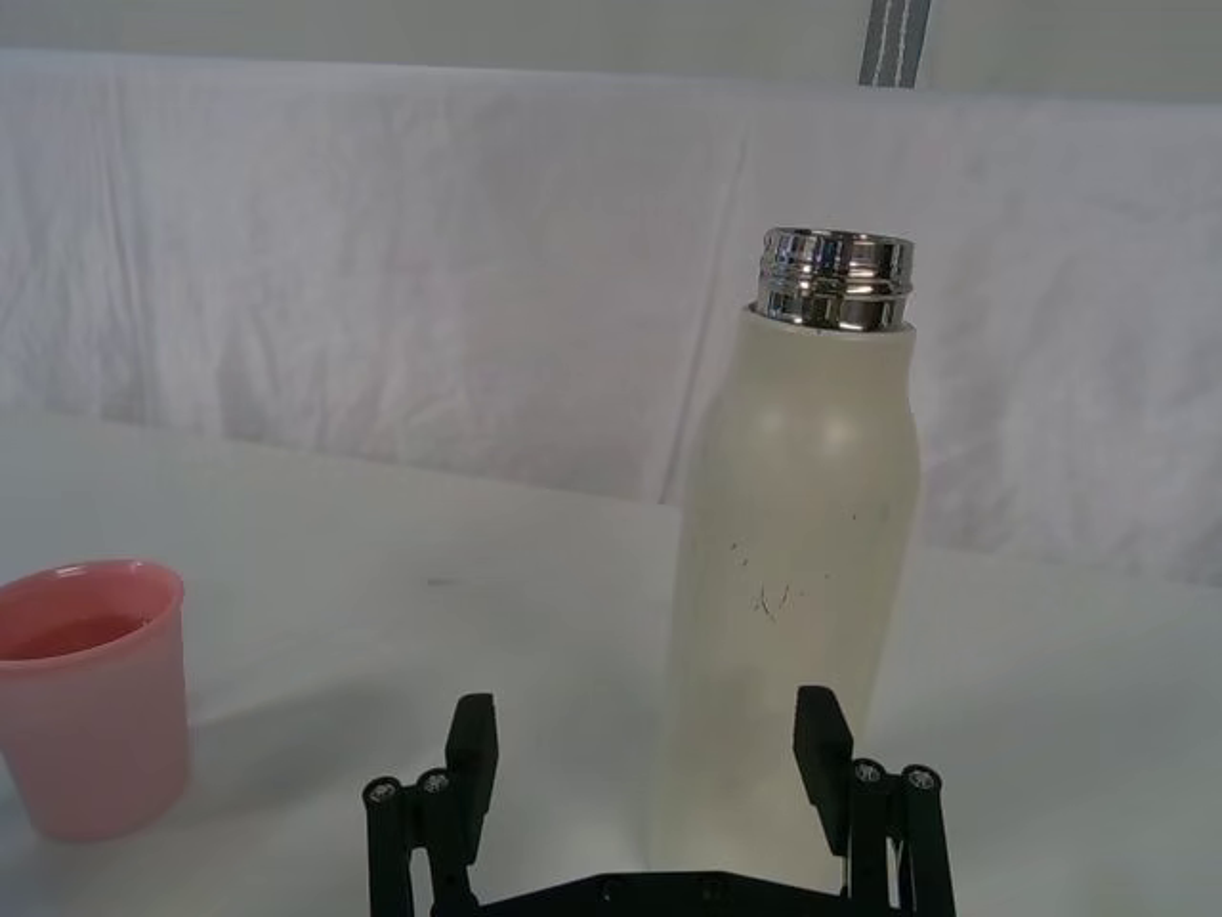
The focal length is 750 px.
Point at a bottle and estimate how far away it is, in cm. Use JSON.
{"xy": [804, 478], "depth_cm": 20.2}
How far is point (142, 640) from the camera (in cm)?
25.5
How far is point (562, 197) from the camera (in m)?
0.586
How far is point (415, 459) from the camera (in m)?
0.690
